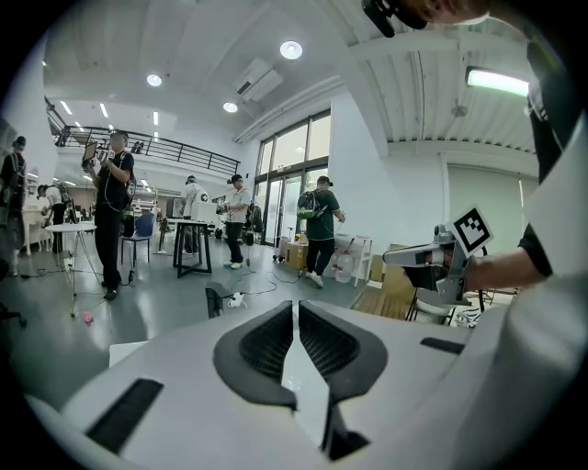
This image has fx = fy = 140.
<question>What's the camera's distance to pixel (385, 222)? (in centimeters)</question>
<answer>Pixel (385, 222) sits about 223.1 cm away.</answer>
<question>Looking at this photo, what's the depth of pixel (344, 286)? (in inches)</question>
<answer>Estimated at 78.9 in.</answer>
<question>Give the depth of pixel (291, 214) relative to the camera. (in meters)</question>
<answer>Approximately 4.088 m.</answer>
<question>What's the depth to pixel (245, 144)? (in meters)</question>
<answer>It's about 5.621 m away.</answer>
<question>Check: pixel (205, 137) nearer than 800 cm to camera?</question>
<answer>yes</answer>
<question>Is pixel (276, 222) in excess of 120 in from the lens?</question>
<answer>yes</answer>
